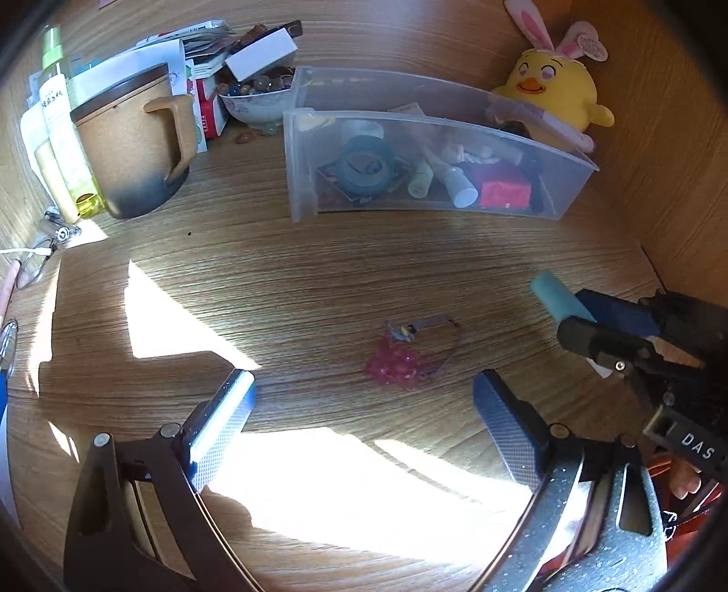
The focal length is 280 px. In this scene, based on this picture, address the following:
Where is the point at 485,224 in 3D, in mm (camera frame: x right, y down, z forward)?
(96, -56, 202)

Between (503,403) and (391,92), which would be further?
(391,92)

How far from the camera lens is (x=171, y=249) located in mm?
158

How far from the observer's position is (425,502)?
95 millimetres

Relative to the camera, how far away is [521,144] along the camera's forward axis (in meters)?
0.148

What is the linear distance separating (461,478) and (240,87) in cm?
36.8

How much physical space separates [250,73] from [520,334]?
337 mm

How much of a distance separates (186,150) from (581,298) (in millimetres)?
267

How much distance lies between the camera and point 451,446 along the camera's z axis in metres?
0.110

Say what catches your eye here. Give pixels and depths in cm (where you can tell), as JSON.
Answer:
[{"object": "green bottle", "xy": [64, 136]}, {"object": "yellow plush chick", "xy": [553, 95], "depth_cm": 22.7}, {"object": "brown mug", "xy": [132, 154]}, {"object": "thin hair tie", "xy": [396, 360]}, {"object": "clear plastic bin", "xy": [300, 181]}]

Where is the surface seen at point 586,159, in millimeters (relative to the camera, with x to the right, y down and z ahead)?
(206, -125, 174)

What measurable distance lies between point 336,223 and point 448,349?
0.353 ft

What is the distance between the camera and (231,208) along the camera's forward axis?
0.185 m

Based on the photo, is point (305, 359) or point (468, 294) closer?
point (305, 359)

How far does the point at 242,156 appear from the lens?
9.04 inches

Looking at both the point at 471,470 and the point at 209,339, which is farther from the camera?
the point at 209,339

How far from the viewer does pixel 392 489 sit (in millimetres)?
98

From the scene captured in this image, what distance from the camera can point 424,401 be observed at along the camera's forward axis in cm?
12.2
